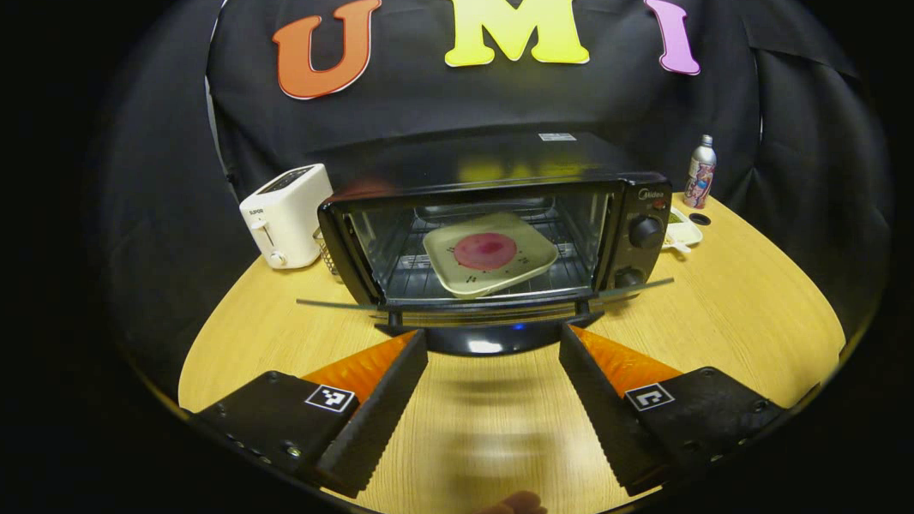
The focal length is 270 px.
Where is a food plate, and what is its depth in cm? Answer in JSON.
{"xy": [489, 253], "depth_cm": 33.6}
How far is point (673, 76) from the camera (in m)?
0.55
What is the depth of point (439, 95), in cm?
56.7
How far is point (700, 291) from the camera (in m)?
0.30
